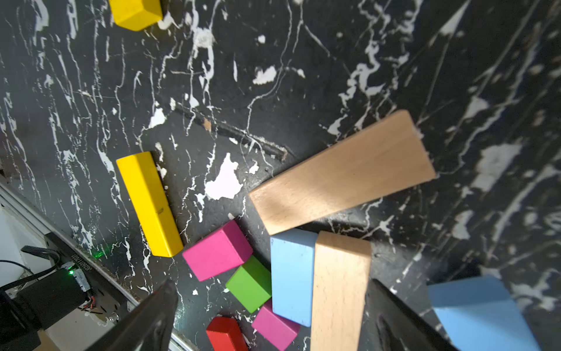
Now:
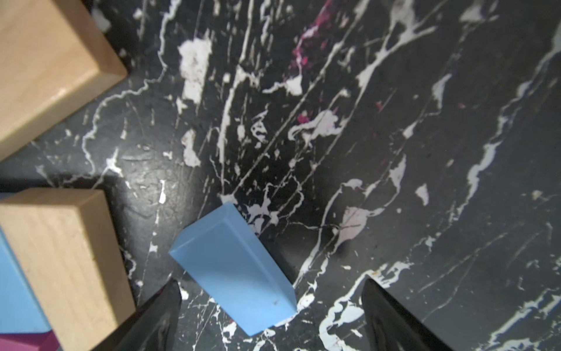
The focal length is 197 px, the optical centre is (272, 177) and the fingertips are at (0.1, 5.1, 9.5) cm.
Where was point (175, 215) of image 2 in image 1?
[424, 272]
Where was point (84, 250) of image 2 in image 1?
[362, 285]
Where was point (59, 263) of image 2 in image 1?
[340, 288]
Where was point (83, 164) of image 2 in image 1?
[361, 222]
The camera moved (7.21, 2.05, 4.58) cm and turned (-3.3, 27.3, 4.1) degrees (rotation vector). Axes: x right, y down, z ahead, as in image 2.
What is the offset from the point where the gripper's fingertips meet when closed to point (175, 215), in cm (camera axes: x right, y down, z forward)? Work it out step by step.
Match in image 1: (424, 272)
Lens distortion: small
Corrected for the turn = (424, 272) rotated by (3.3, -27.3, -4.1) degrees = (311, 235)
Parallax in x = 311 - 175 = 136 px
Pixels from centre = 311 - 272 = 39 px
Depth = (focal length · move right - pixels from centre · move ahead) / parallax = (197 · 7.21 - 39 · 4.58) / 136 = (1420.37 - 178.62) / 136 = 1241.75 / 136 = 9.1 cm
Right of the camera ≈ -4.5 cm
Down from the camera ≈ 1.6 cm
Offset = (right, down, depth) - fingertips = (-4.5, 1.6, 9.1) - (0.1, 5.1, 9.5) = (-4.6, -3.5, -0.4) cm
Between the fingers? no
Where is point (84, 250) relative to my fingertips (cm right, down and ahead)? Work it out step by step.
Match in image 1: (362, 285)
Lens distortion: small
Corrected for the turn = (362, 285) rotated by (3.3, -27.3, -4.1) degrees = (268, 259)
Parallax in x = 268 - 84 = 184 px
Pixels from centre = 268 - 272 = -4 px
Depth = (focal length · move right - pixels from centre · move ahead) / parallax = (197 · 7.21 - (-4) · 4.58) / 184 = (1420.37 - (-18.32)) / 184 = 1438.69 / 184 = 7.8 cm
Right of the camera ≈ -7.5 cm
Down from the camera ≈ 2.7 cm
Offset = (right, down, depth) - fingertips = (-7.5, 2.7, 7.8) - (0.1, 5.1, 9.5) = (-7.6, -2.4, -1.7) cm
Between the fingers? no
